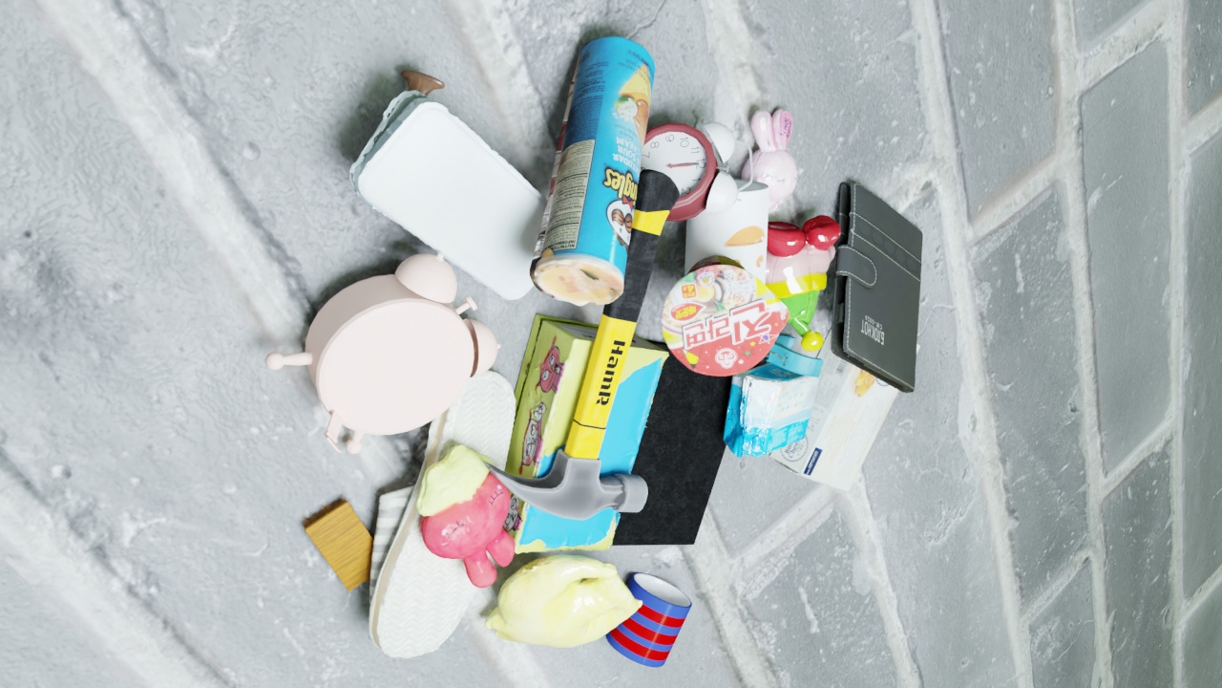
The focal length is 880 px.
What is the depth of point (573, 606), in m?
0.864
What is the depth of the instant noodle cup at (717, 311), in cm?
80.3
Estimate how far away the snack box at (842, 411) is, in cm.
107.8
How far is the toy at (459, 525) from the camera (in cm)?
77.8
